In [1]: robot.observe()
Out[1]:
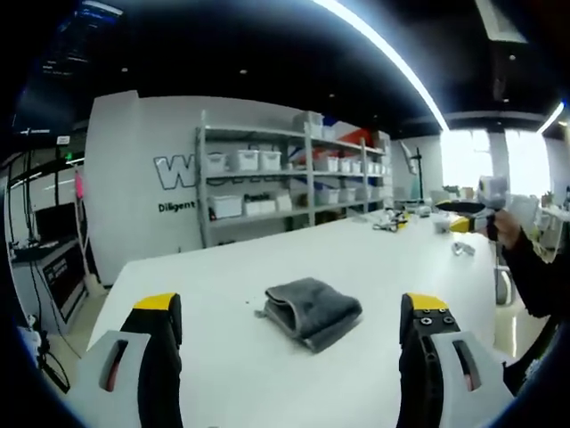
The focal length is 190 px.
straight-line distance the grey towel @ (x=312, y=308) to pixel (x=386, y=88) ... 3.73 m.
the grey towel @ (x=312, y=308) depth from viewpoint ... 0.35 m.
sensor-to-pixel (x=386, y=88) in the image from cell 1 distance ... 2.55 m.
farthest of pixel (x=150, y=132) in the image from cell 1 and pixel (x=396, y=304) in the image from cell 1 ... Pixel (x=150, y=132) in the image from cell 1.
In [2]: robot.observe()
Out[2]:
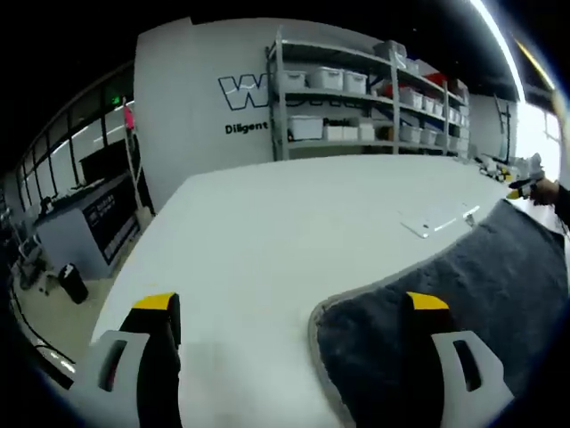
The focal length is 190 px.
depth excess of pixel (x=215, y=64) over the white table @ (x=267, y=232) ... 1.38 m.
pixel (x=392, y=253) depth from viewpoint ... 0.21 m.
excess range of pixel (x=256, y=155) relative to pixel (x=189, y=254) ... 2.09 m.
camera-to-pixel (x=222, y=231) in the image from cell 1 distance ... 2.63 m.
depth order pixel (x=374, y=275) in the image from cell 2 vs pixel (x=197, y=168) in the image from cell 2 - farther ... Pixel (x=197, y=168) in the image from cell 2.
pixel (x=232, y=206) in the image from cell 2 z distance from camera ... 0.37 m.
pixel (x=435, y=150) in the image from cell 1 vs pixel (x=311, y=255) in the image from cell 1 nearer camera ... Pixel (x=311, y=255) in the image from cell 1.
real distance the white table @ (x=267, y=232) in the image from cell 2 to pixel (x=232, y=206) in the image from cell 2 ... 0.13 m.
